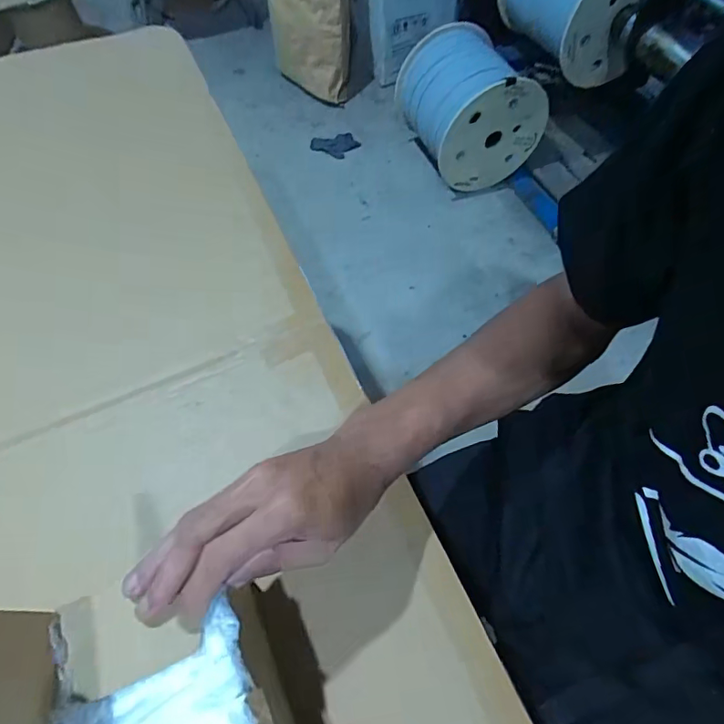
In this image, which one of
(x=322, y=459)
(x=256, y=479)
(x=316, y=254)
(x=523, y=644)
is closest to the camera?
(x=256, y=479)

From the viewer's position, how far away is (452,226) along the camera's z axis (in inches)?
61.59

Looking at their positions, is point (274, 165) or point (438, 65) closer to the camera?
point (438, 65)

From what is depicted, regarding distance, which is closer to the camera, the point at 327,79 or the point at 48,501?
the point at 48,501

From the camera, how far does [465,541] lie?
0.484 meters

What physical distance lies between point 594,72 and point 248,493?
1.579 meters

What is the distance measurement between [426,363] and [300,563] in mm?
1011

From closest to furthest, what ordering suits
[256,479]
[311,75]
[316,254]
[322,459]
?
[256,479] < [322,459] < [316,254] < [311,75]

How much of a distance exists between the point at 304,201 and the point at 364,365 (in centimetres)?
63.8

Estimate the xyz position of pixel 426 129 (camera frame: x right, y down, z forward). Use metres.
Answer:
(0.202, -0.728, 1.600)

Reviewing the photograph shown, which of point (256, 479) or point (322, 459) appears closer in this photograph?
point (256, 479)

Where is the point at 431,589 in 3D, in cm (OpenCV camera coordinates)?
(5.1, 16.7, 37.5)

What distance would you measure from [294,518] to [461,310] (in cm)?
117.0

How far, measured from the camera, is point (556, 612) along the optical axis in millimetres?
425

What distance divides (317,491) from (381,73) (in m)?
1.972

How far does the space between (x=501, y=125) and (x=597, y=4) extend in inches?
13.39

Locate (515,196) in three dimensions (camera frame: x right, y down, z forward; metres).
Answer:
(0.482, -0.520, 1.603)

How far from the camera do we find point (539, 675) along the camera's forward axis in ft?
1.361

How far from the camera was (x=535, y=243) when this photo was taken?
1491 mm

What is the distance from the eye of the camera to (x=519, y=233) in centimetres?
151.0

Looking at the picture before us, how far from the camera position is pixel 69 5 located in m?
1.879

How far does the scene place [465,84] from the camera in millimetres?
1393

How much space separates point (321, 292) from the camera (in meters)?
1.336
